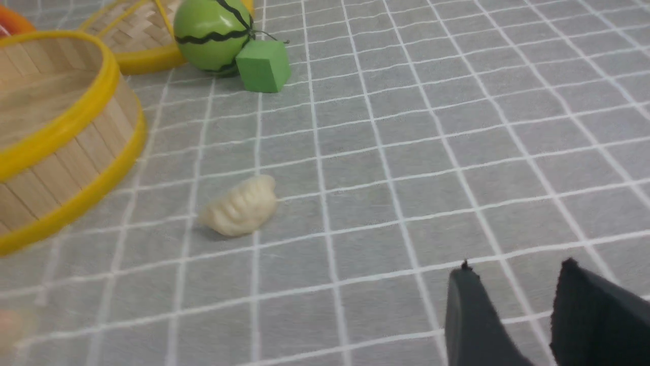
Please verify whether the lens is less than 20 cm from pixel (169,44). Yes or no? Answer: No
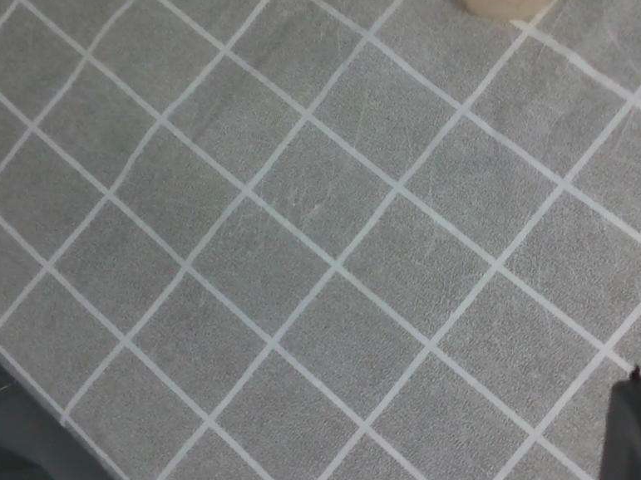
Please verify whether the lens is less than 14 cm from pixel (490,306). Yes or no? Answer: No
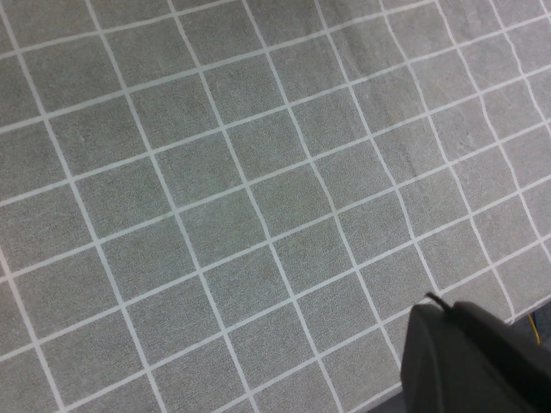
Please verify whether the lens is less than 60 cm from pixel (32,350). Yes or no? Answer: Yes
